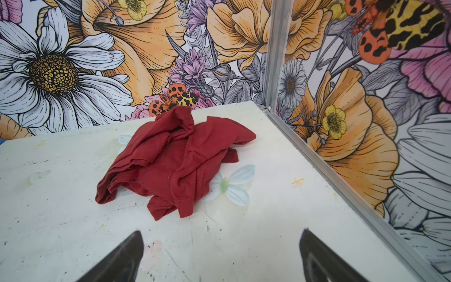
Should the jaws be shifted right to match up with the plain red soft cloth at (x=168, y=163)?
No.
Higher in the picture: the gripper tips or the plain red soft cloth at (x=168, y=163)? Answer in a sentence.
In the picture, the plain red soft cloth at (x=168, y=163) appears higher than the gripper tips.
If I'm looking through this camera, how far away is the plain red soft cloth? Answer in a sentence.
Looking through the camera, the plain red soft cloth is about 9.4 inches away.
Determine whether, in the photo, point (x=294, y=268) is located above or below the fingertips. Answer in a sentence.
In the photo, point (x=294, y=268) is below the fingertips.
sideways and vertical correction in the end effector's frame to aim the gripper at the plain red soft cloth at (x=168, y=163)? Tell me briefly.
The gripper should go 3.0 inches left and 1.5 inches down.
